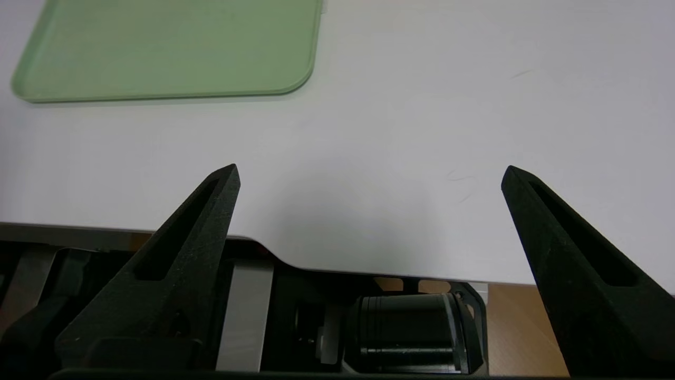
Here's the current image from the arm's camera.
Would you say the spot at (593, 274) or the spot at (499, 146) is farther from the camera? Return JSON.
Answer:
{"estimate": "spot at (499, 146)"}
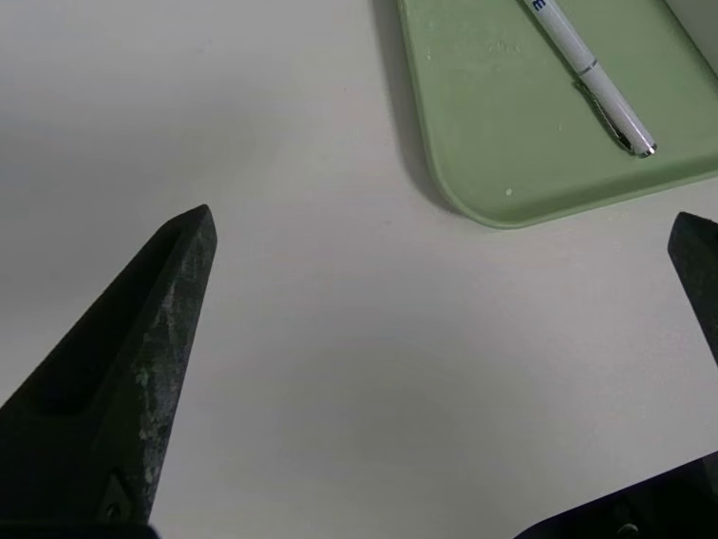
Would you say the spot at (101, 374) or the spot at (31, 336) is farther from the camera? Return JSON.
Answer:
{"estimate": "spot at (31, 336)"}
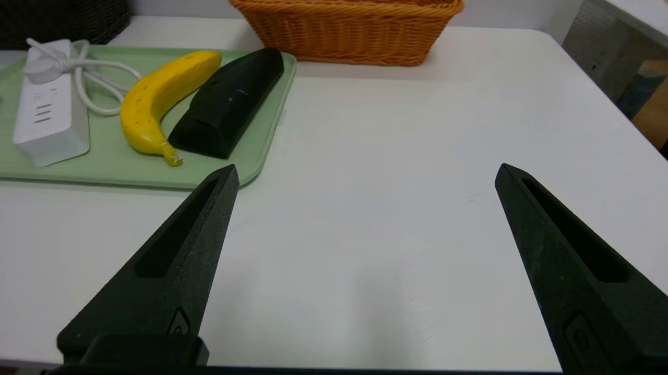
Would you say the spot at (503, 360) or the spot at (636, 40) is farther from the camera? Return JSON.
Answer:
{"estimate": "spot at (636, 40)"}
